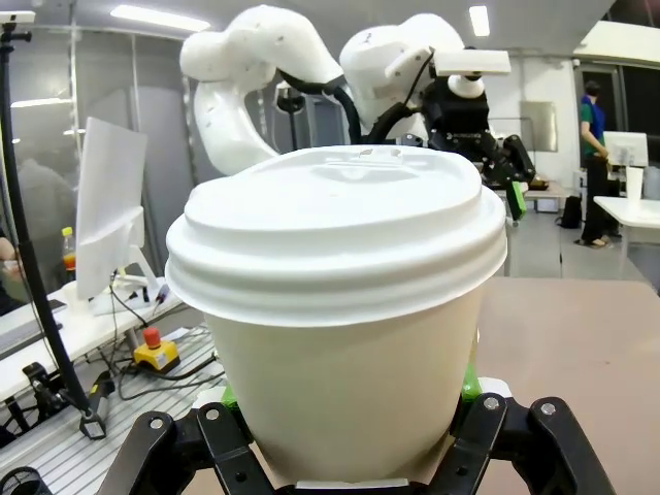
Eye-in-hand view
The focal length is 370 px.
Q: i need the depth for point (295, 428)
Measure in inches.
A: 3.2in
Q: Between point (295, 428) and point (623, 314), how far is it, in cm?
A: 65.2cm
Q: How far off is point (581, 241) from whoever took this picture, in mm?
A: 3629mm
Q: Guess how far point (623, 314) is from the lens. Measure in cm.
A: 49.2cm
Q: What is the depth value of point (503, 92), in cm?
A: 532.6cm
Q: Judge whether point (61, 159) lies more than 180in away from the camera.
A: no
